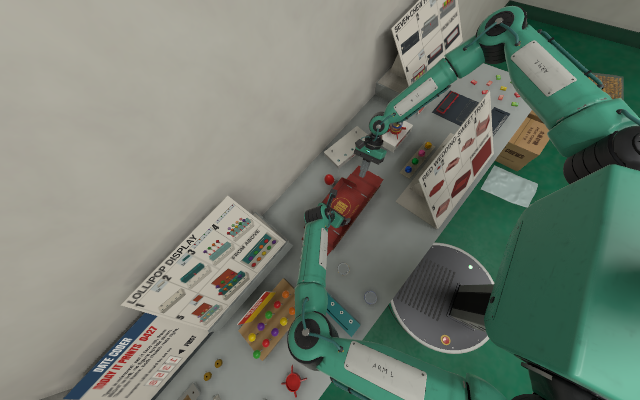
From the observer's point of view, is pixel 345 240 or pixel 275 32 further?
pixel 345 240

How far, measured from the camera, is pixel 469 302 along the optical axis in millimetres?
1067

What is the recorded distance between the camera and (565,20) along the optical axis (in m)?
2.05

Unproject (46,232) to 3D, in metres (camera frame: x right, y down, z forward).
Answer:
(-0.550, 0.065, 0.456)

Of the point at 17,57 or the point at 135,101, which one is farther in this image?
the point at 135,101

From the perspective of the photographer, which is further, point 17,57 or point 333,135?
point 333,135

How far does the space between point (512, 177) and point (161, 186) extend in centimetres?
214.6

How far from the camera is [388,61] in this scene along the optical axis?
110.2 cm

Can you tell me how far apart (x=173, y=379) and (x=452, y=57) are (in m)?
1.44

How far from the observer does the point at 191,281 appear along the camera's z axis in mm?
732

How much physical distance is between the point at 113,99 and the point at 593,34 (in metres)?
3.46

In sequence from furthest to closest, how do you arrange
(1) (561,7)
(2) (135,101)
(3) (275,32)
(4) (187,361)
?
(1) (561,7) > (4) (187,361) > (3) (275,32) > (2) (135,101)

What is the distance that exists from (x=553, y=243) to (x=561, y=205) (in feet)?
0.26

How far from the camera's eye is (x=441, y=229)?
891mm

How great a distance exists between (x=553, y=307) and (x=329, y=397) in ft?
5.05

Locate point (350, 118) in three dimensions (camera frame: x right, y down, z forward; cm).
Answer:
(15.5, -41.3, 115.0)

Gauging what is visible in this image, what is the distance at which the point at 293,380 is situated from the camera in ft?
2.57

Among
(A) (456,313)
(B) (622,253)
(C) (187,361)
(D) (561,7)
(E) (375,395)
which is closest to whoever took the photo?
(B) (622,253)

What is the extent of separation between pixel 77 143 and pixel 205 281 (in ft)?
1.69

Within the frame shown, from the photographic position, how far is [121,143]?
464 millimetres

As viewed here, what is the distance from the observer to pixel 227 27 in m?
0.49

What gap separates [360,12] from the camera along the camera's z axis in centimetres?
76.2

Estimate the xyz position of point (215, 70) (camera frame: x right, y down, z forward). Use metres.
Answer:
(-0.239, -0.296, 0.519)
